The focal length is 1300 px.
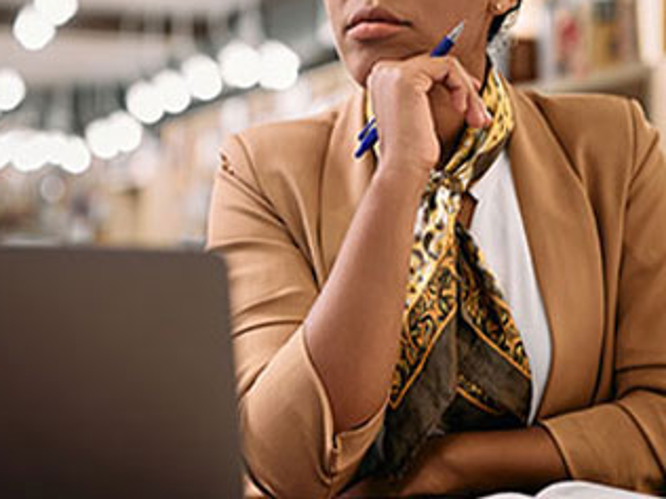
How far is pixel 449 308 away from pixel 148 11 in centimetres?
889

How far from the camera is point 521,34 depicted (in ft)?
18.2

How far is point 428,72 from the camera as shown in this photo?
1.49 meters

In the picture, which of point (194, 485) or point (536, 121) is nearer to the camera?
point (194, 485)

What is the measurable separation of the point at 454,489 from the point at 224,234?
0.44 m

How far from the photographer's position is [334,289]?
1.32m

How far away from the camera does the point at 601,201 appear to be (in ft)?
5.41

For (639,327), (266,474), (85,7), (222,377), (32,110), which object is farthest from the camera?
(32,110)

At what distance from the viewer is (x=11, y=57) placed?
12.3 m

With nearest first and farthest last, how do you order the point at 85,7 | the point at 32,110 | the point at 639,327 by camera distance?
the point at 639,327 → the point at 85,7 → the point at 32,110

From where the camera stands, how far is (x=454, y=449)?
142cm

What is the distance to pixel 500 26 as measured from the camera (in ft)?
6.08

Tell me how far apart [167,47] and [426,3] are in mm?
9703

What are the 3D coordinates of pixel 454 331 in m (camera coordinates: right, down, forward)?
(0.14, 0.09, 1.49)

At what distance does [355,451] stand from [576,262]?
434 millimetres

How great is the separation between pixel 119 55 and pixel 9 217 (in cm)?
619

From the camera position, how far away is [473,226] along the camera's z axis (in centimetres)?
164

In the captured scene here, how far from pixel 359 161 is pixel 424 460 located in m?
0.40

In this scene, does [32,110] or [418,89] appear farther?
[32,110]

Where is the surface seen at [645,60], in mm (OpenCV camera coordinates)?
(1165, -706, 4824)

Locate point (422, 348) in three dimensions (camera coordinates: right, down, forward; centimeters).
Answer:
(10, 11, 147)

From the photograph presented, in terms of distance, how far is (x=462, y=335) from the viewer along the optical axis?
1.53 metres

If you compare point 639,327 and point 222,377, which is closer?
point 222,377
